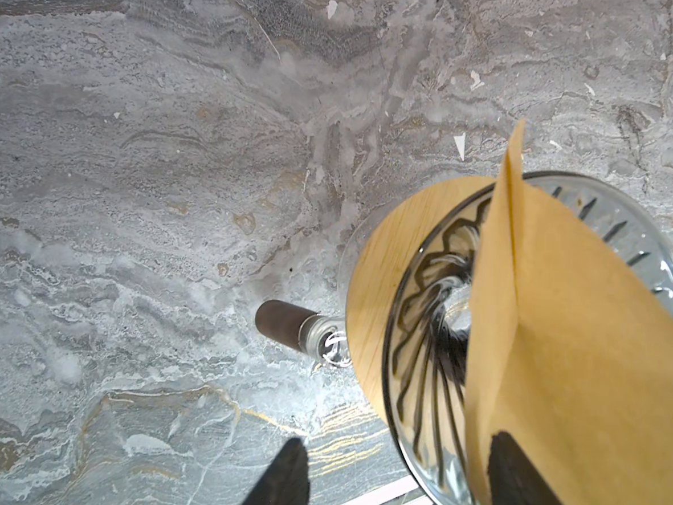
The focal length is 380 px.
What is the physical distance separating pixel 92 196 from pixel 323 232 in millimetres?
149

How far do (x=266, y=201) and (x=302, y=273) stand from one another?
0.054 m

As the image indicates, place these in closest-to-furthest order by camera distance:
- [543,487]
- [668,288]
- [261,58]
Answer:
[543,487] → [668,288] → [261,58]

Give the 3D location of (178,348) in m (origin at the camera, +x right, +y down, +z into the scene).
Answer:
(-0.104, 0.060, 0.284)

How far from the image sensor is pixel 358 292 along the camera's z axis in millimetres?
166

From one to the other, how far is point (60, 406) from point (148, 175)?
150mm

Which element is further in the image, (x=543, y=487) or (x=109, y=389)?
(x=109, y=389)

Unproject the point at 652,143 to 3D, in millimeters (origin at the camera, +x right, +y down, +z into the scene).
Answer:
(278, -89, 294)

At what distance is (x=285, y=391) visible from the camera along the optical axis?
0.289m

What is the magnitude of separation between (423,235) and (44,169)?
0.249 m

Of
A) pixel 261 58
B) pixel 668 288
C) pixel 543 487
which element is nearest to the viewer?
pixel 543 487

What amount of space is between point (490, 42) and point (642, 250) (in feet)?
0.745

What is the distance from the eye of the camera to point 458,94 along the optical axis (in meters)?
0.283

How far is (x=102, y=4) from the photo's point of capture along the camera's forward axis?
0.269m

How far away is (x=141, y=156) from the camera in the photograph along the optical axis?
10.87 inches

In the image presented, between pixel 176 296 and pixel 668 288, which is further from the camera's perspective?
pixel 176 296

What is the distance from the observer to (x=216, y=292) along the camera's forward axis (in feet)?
0.929

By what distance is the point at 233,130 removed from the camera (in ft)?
0.910

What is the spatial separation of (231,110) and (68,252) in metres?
0.134

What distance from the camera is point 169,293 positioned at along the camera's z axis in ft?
0.924

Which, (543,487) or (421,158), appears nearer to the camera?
(543,487)

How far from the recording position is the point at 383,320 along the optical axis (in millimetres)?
166

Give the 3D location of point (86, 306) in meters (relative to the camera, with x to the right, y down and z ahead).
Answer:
(-0.158, 0.032, 0.280)
